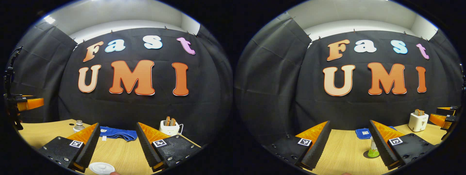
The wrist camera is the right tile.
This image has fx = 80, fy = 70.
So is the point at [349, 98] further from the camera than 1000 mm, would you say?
no
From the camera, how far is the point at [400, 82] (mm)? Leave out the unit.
552
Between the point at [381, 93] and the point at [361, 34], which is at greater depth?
point at [361, 34]
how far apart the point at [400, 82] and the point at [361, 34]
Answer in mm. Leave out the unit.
726
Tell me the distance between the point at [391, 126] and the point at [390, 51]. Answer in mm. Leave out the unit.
783
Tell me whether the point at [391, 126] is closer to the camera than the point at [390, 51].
yes
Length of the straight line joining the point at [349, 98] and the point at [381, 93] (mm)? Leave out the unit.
251
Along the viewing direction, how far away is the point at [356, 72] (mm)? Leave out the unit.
635
